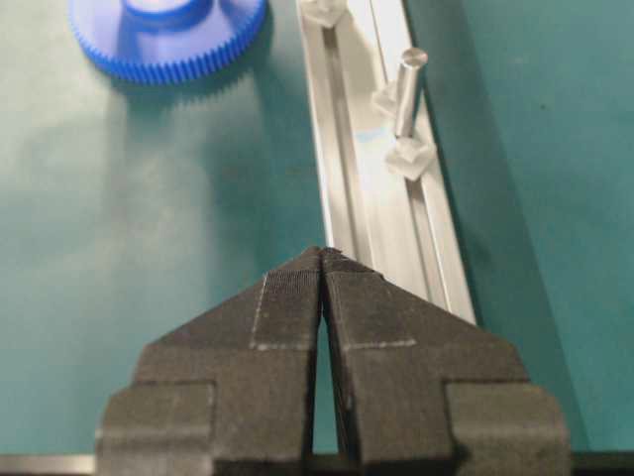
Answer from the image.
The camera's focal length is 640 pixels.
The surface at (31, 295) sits 31.6 centimeters from the camera.
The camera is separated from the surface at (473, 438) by 7.8 centimeters.
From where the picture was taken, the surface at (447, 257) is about 30.2 centimeters away.
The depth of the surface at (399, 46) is 36.0 centimeters.
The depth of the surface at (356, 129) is 33.9 centimeters.
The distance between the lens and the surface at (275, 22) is 39.8 centimeters.
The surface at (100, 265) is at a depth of 32.3 centimeters.
